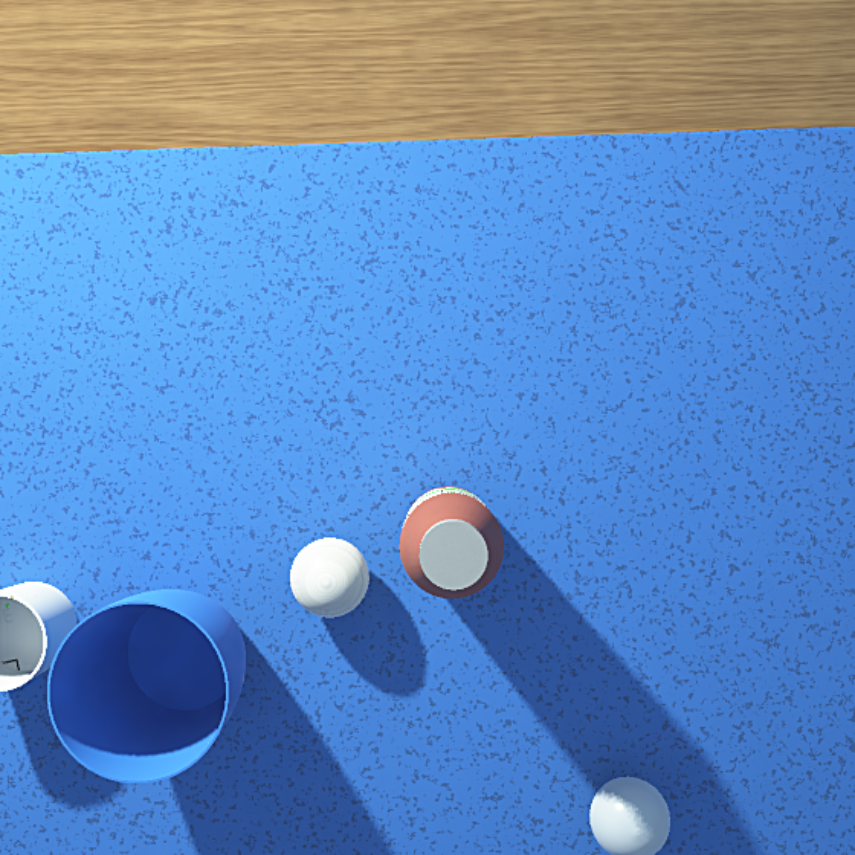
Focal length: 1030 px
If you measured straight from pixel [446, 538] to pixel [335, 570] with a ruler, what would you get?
0.111 metres
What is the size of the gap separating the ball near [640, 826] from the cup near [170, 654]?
0.199 metres
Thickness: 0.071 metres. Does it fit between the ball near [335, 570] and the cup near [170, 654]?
No
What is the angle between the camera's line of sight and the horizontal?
89°
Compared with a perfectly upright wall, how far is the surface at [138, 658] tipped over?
90°
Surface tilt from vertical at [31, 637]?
90°
